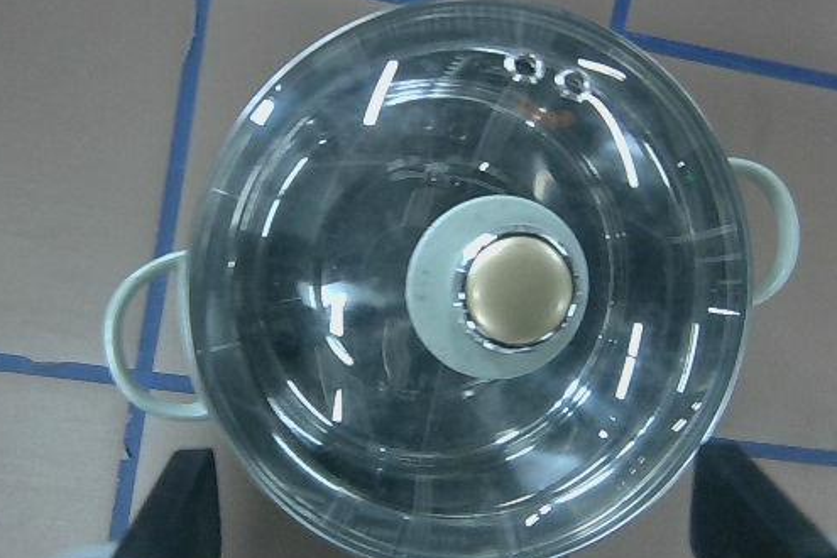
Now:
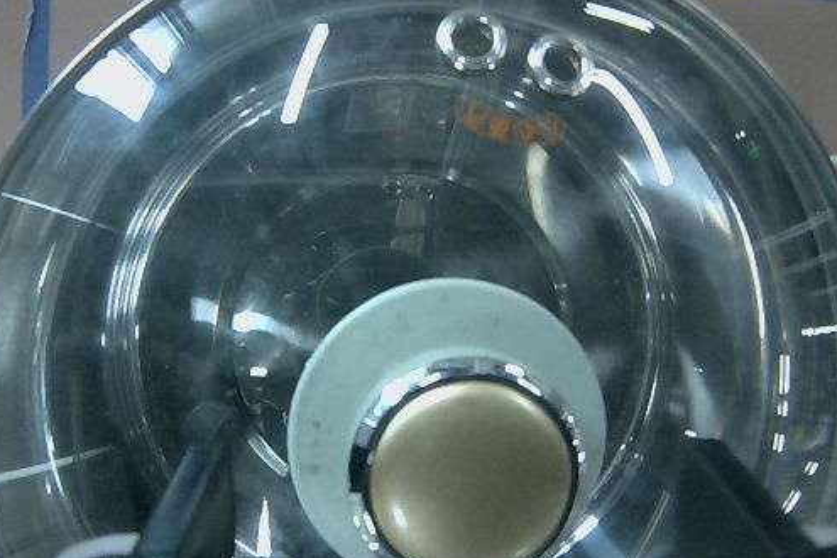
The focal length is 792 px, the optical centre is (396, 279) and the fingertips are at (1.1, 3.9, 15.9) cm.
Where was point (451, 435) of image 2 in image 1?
[512, 261]
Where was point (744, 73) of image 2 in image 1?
[676, 99]
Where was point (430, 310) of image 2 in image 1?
[494, 210]
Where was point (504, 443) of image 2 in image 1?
[541, 266]
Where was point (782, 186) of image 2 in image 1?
[695, 162]
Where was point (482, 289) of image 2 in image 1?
[523, 202]
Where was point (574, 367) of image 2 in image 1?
[573, 245]
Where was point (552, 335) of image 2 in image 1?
[563, 225]
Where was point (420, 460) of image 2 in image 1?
[493, 276]
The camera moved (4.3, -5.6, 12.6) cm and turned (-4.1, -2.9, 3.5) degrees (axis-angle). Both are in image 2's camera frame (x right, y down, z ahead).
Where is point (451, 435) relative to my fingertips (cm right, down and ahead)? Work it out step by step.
Same point in image 1: (512, 261)
Lens distortion: small
Without the rotation = (512, 261) rotated by (4.1, 2.9, -3.5) degrees = (551, 195)
Parallax in y = 195 - 435 = -240 px
Pixels from centre = 195 - 279 = -84 px
Depth = (focal length · move down - pixels from centre · move ahead) / parallax = (792 · (-5.6) - (-84) · 12.6) / (-240) = (-4435.2 - (-1058.4)) / (-240) = -3376.8 / (-240) = 14.1 cm
Right of the camera = (x - centre x) · depth / focal length = (451 - 396) · 14.1 / 792 = 1.0 cm
Down from the camera = (y - centre y) · depth / focal length = (435 - 279) · 14.1 / 792 = 2.8 cm
From the fingertips = (right, down, depth) - fingertips = (1.0, 2.8, 14.1) - (1.1, 3.9, 15.9) = (-0.1, -1.1, -1.8) cm
Between the fingers? maybe
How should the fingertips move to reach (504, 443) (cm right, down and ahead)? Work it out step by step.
Same point in image 1: (541, 266)
Lens distortion: small
Without the rotation = (541, 266) rotated by (4.1, 2.9, -3.5) degrees = (581, 199)
Parallax in y = 199 - 443 = -244 px
Pixels from centre = 199 - 279 = -80 px
Depth = (focal length · move down - pixels from centre · move ahead) / parallax = (792 · (-5.6) - (-80) · 12.6) / (-244) = (-4435.2 - (-1008)) / (-244) = -3427.2 / (-244) = 14.0 cm
Right of the camera = (x - centre x) · depth / focal length = (504 - 396) · 14.0 / 792 = 1.9 cm
Down from the camera = (y - centre y) · depth / focal length = (443 - 279) · 14.0 / 792 = 2.9 cm
From the fingertips = (right, down, depth) - fingertips = (1.9, 2.9, 14.0) - (1.1, 3.9, 15.9) = (0.8, -1.0, -1.9) cm
Between the fingers? maybe
